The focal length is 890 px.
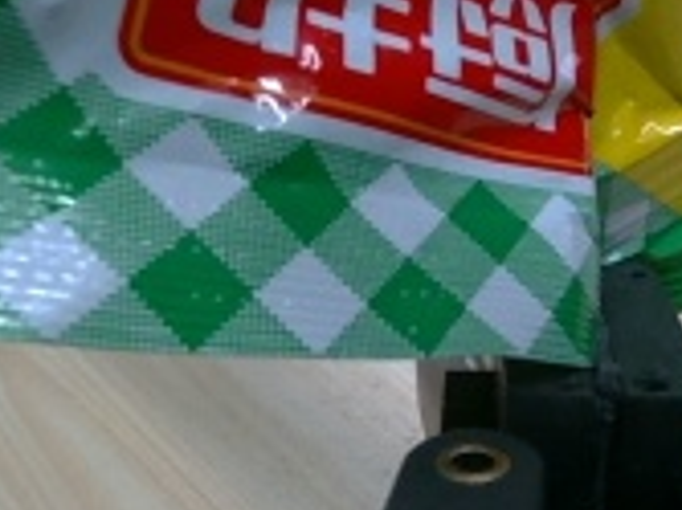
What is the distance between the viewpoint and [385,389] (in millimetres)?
239

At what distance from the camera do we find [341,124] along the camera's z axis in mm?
78

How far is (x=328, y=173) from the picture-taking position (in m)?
0.070

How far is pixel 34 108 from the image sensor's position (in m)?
0.076

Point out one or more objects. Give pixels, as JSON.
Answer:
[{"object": "bag", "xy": [242, 22]}]

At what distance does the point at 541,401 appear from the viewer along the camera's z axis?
0.254 ft

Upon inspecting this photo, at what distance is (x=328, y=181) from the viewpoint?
69 mm

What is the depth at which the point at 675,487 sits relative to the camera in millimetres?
75

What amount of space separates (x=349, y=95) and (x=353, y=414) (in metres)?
0.162

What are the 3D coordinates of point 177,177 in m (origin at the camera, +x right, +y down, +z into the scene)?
(-0.013, -0.007, 0.079)

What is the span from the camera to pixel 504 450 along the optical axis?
0.074m

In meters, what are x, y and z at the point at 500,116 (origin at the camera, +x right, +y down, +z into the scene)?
(0.014, -0.012, 0.075)

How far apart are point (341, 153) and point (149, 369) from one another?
197 millimetres
